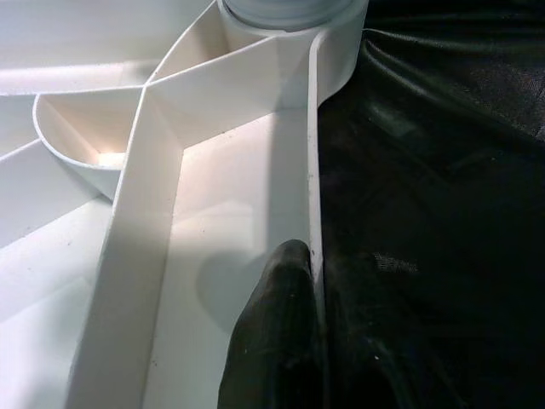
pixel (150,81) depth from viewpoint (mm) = 141
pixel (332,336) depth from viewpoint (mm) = 64
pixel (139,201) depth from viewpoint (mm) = 128
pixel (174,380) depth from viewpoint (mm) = 107
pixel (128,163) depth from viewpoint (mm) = 127
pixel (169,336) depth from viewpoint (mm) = 115
